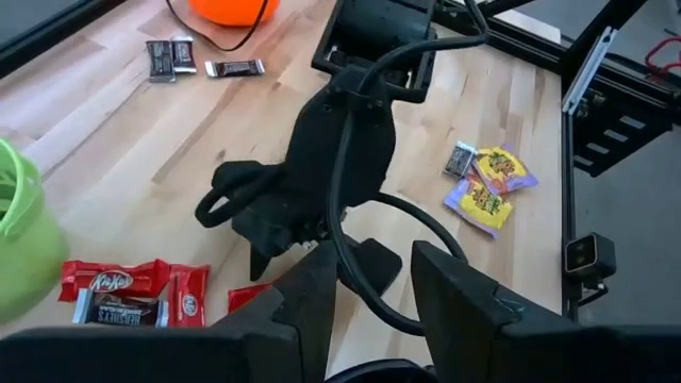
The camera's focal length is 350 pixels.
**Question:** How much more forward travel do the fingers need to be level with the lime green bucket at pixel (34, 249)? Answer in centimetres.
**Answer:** Around 13.4 centimeters

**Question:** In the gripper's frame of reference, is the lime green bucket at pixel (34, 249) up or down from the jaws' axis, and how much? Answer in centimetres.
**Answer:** Down: 7.3 centimeters

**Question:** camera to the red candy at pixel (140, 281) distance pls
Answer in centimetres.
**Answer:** Around 31.6 centimeters

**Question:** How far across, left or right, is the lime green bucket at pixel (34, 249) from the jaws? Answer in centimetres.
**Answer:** Left: 24.8 centimeters

